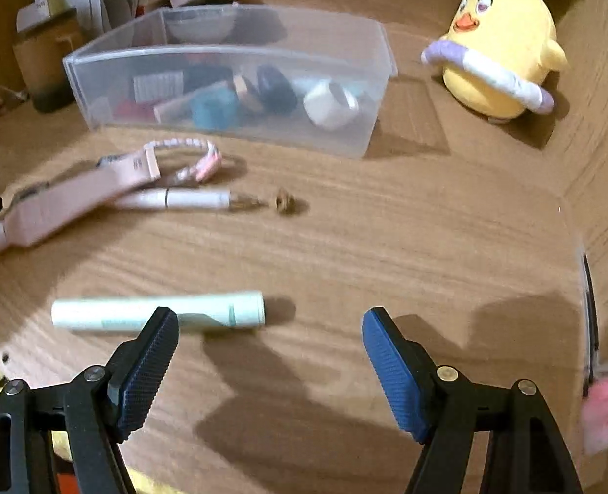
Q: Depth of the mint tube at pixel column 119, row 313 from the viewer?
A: Around 11.5 cm.
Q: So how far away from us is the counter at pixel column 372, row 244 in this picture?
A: Around 17.0 cm.
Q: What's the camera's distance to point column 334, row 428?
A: Around 11.2 cm.
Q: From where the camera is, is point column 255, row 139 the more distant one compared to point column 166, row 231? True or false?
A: True.
